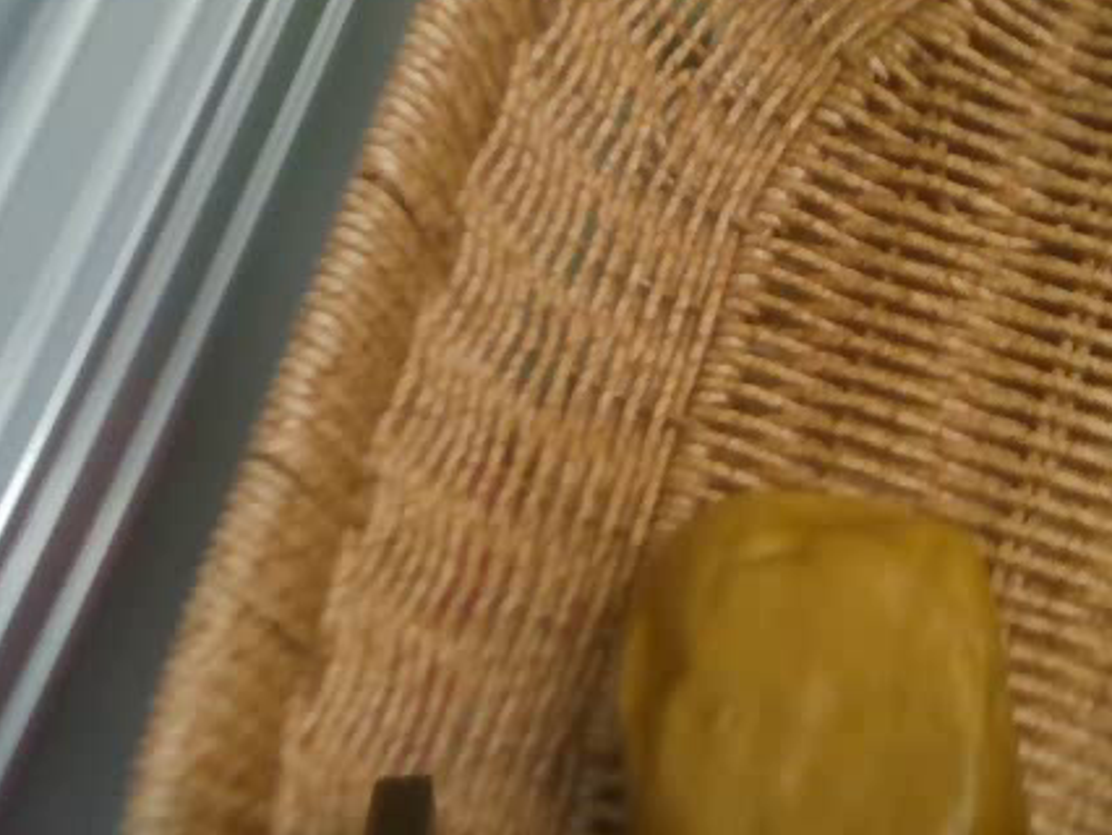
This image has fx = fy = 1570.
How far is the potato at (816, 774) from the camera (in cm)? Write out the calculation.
Actual size ≈ 5.3 cm
Endpoints: (628, 788), (1016, 761)
Apparent size = √((1016 − 628)² + (788 − 761)²) = 389 px
Depth = focal length × actual size ÷ apparent size = 1570 × 5.3 ÷ 389 = 21.4 cm
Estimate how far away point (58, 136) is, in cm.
36.0
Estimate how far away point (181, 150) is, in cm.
35.5
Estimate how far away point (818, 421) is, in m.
0.276
